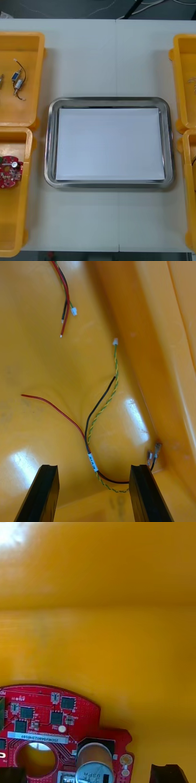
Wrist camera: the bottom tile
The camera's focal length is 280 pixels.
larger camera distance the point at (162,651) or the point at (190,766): The point at (190,766).
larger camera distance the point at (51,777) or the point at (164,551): The point at (51,777).
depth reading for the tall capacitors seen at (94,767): 4.5 inches.
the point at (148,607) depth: 4.3 inches.
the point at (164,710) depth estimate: 5.1 inches.
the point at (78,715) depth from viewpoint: 5.0 inches.
